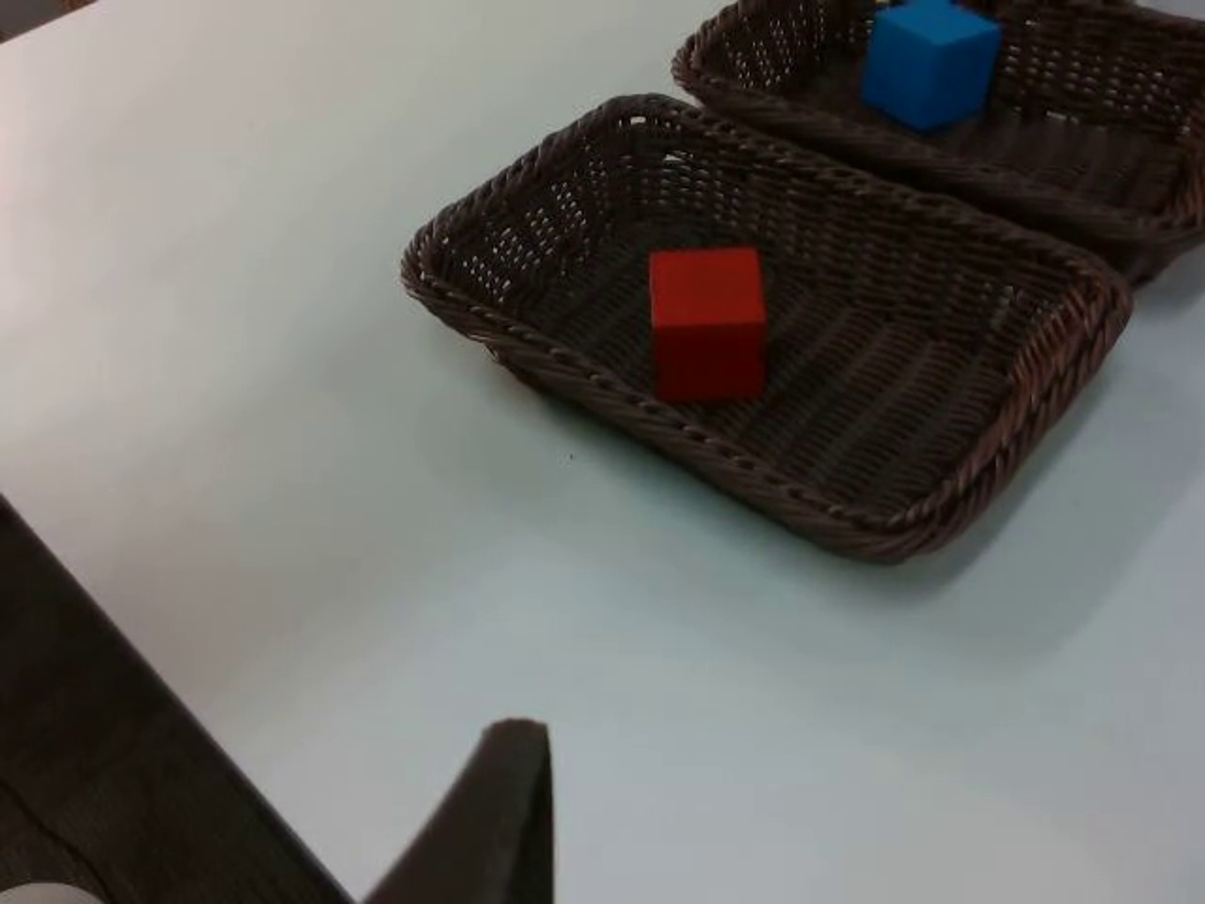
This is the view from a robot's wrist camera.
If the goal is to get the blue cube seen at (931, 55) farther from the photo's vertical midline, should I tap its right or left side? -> left
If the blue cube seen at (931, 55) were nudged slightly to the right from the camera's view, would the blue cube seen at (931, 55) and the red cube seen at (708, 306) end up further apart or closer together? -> further apart
